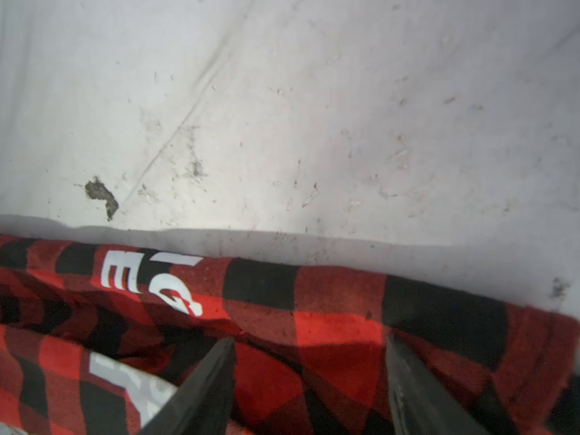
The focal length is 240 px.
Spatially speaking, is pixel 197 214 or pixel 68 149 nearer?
pixel 197 214

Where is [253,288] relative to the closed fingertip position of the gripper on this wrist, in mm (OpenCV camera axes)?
(-22, -19, 16)

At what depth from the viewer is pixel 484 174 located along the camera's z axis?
0.250 feet

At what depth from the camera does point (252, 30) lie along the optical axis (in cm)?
9.7

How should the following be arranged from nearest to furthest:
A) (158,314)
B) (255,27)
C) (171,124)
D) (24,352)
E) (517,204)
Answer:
(517,204) → (255,27) → (171,124) → (158,314) → (24,352)

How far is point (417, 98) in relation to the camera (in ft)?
0.259

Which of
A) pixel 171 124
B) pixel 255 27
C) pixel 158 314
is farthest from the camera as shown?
pixel 158 314

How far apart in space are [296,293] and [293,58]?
8.7 cm

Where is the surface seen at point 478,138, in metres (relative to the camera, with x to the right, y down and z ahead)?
(0.061, -0.024, 0.074)

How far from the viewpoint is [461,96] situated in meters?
0.073

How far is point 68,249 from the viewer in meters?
0.183

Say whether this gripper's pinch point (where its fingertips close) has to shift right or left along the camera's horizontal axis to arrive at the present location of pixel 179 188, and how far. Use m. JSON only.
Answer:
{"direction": "left", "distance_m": 0.066}

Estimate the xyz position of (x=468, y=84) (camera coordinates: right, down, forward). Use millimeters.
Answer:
(56, -39, 72)

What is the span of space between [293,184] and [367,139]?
0.036m

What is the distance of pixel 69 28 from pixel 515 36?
0.206 metres

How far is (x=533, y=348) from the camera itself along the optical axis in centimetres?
6.5

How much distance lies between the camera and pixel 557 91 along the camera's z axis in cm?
6.3

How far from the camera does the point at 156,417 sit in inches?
2.54

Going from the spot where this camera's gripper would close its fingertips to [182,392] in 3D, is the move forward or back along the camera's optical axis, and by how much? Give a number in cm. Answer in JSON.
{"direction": "back", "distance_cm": 2.4}

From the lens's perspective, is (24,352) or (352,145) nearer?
(352,145)

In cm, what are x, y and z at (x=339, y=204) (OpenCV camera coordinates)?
(2.1, -0.5, 10.1)

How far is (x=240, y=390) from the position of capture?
118mm

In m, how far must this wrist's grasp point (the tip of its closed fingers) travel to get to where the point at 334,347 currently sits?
0.016

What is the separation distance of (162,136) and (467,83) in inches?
5.40

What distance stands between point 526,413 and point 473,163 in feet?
0.226

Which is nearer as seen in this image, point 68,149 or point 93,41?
point 93,41

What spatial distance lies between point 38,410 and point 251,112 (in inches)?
9.29
